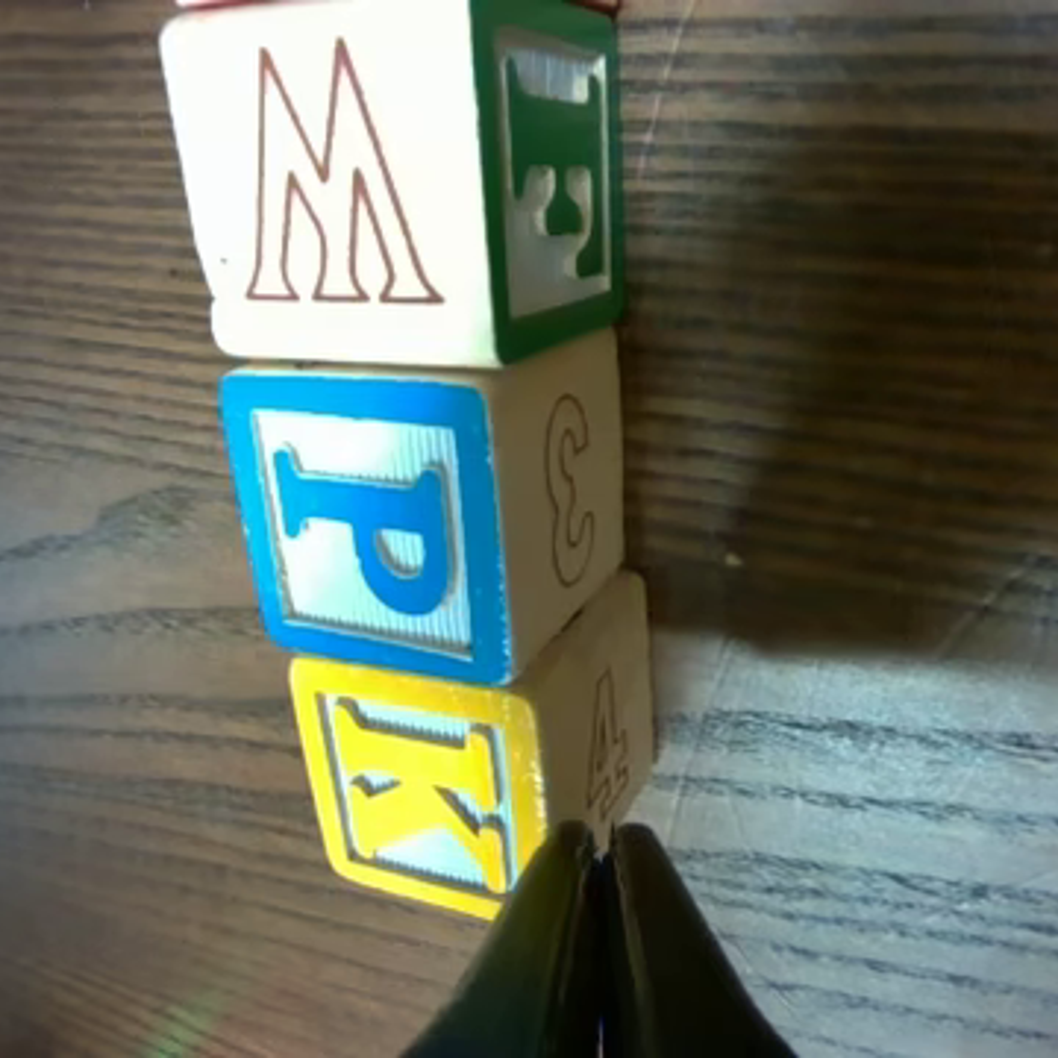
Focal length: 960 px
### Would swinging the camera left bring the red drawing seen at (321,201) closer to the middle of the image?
yes

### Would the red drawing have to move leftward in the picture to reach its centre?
no

